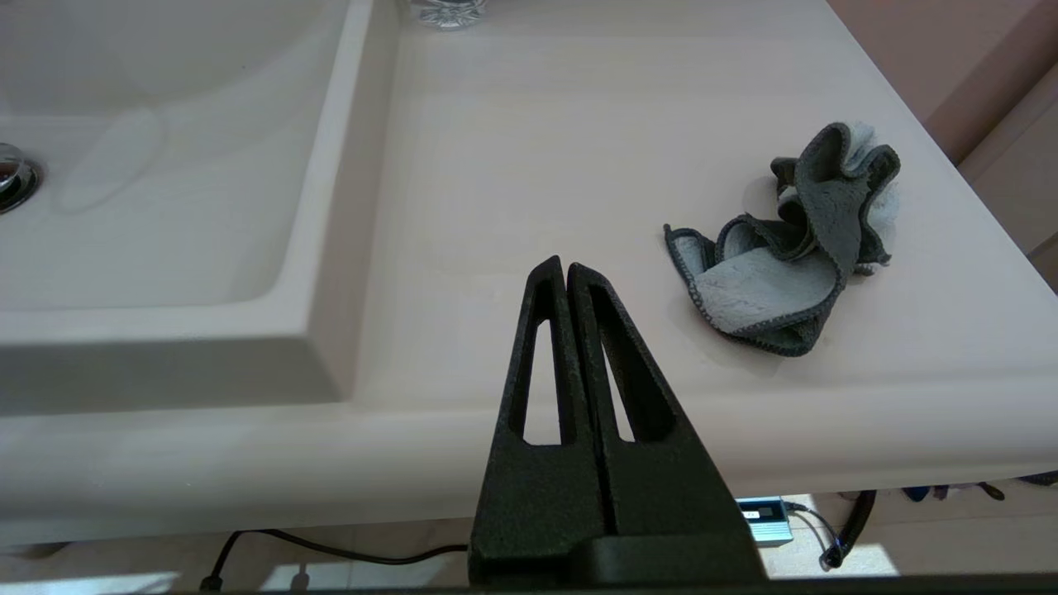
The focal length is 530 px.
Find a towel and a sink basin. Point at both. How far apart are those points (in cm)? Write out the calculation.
Towel: pixel (765, 275), depth ≈ 25.8 cm
Sink basin: pixel (185, 242), depth ≈ 34.2 cm
Offset in the image plane ≈ 33.9 cm
Depth offset = 34.2 - 25.8 = 8.4 cm
Distance = sqrt(offset in the image plane^2 + depth offset^2) = sqrt(33.9^2 + 8.4^2) = 34.9 cm
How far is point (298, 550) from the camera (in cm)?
82.9
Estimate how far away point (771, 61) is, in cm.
41.6
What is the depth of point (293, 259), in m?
0.218
